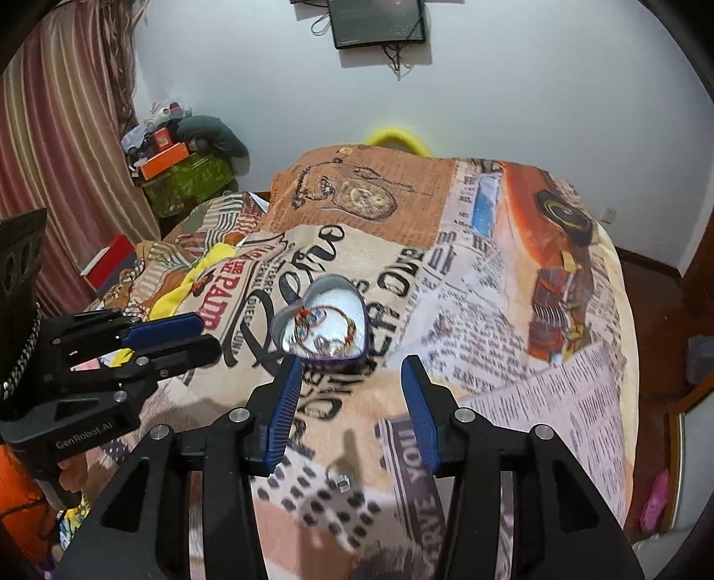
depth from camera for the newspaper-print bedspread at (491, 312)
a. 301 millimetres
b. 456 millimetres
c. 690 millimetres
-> a
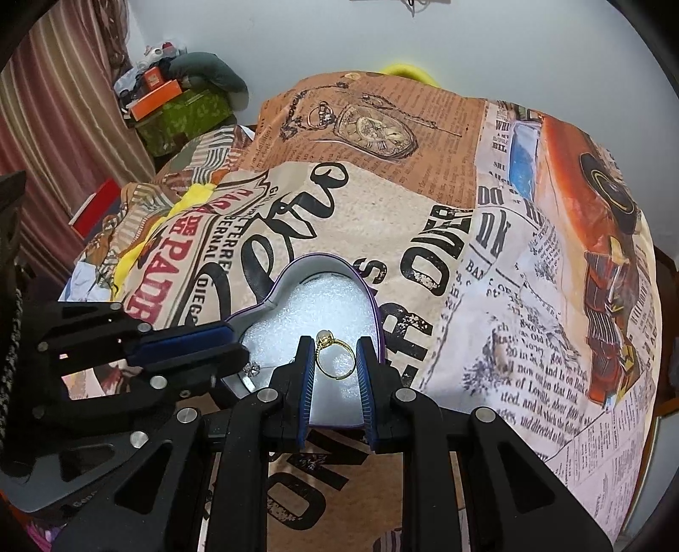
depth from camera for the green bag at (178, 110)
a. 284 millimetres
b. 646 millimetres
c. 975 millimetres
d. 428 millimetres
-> c
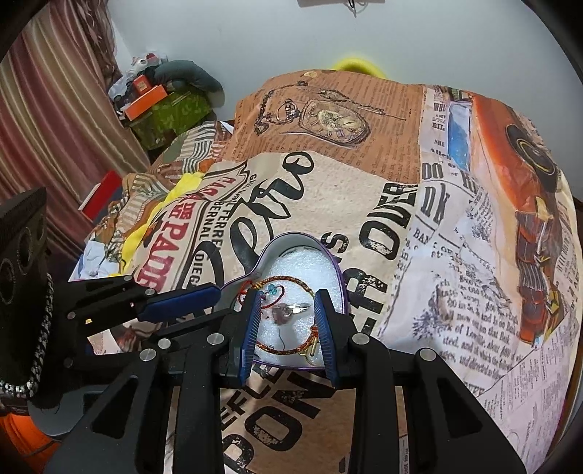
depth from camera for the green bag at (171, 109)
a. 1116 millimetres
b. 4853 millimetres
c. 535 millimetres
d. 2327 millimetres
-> a
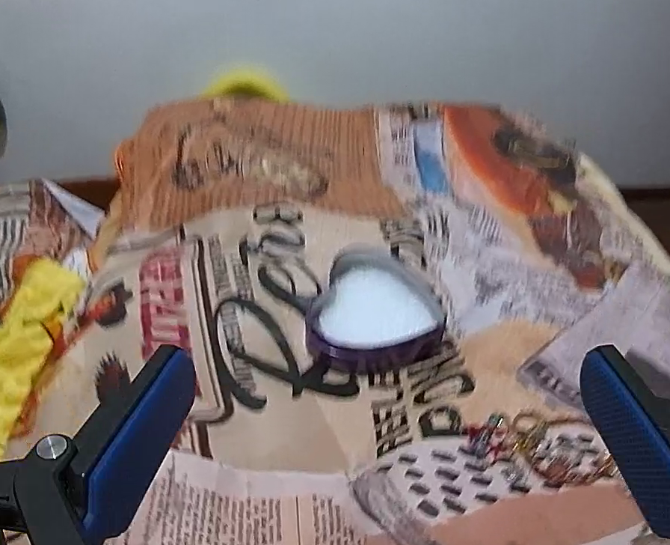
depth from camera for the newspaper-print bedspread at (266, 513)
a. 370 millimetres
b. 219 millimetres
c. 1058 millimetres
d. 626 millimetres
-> b
